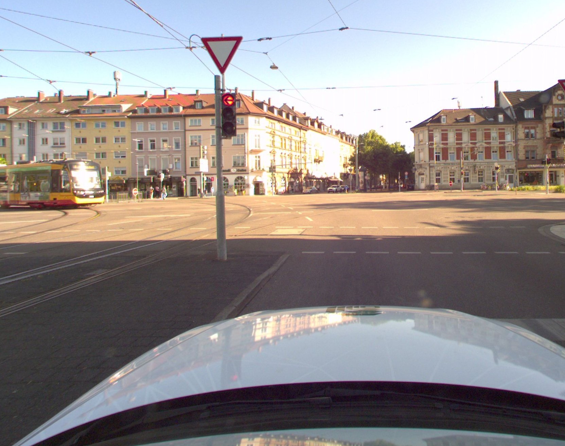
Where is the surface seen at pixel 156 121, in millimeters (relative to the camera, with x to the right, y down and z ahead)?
(-21582, -18078, 62258)

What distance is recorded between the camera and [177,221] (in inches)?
568

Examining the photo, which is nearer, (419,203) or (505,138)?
(419,203)

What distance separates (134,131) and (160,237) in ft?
196

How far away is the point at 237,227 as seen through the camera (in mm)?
11316

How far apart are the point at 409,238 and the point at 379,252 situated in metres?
1.98

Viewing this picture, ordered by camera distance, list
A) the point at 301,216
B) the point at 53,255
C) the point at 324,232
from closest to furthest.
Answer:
the point at 53,255, the point at 324,232, the point at 301,216

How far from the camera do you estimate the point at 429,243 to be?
749 centimetres

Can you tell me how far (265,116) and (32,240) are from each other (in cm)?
5256

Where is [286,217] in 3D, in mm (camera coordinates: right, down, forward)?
(265, -275, 14369)

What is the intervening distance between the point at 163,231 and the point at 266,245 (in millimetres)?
4850

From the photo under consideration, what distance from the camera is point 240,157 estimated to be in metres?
59.8

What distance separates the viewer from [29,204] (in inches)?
1132

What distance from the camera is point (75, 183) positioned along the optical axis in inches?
1050

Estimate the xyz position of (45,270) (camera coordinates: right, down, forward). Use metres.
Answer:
(-4.00, 0.75, 6.84)

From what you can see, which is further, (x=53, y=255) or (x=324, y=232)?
(x=324, y=232)

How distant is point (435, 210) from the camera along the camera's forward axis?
15.3 m

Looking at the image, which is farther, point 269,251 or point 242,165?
point 242,165

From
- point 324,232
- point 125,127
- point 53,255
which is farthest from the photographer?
point 125,127

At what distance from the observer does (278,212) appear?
16970mm

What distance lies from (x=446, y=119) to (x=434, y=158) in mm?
7132

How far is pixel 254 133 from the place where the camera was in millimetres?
59115

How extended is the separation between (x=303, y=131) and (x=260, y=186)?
20.6 metres
